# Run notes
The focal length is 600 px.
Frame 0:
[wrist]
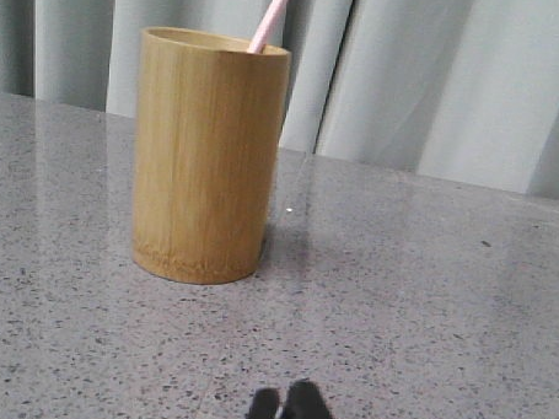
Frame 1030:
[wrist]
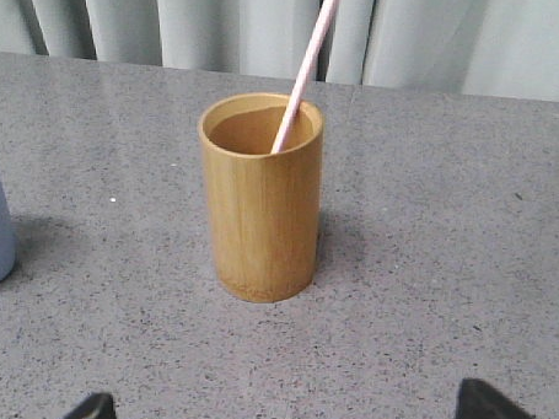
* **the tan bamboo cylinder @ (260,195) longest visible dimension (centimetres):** 15
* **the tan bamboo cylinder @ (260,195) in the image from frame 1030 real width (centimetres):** 8
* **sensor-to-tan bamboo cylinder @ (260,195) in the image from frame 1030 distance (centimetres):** 38
